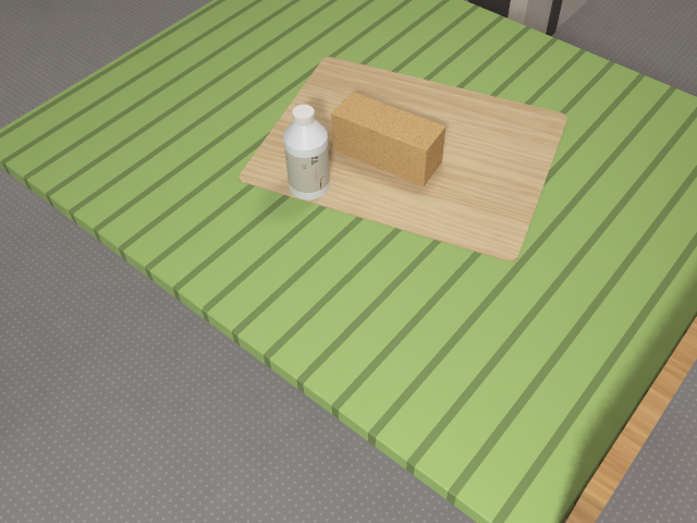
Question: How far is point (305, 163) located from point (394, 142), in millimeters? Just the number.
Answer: 139

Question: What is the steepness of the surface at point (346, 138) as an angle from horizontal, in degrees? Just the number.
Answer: 90

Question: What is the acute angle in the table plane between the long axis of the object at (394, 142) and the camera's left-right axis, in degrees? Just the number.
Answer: 31

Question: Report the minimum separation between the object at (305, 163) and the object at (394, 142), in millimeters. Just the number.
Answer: 53

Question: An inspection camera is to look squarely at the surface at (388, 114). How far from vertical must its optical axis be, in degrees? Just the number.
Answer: 0

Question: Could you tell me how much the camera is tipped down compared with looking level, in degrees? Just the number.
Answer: 51

